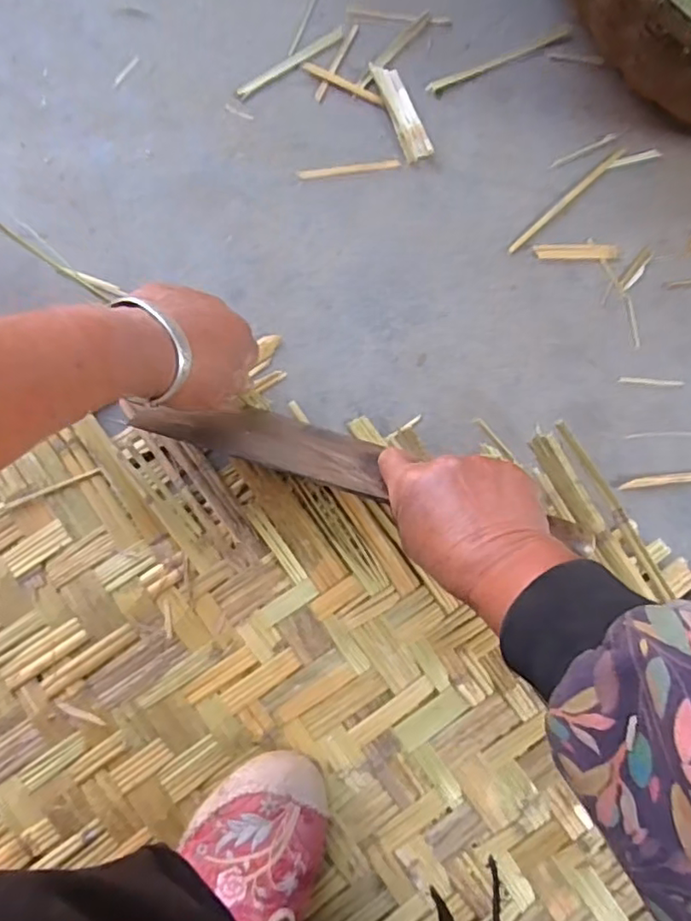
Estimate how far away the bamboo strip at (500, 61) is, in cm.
53.2
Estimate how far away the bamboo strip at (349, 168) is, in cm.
50.0
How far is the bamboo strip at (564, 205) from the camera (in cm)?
51.8
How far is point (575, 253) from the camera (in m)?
0.506
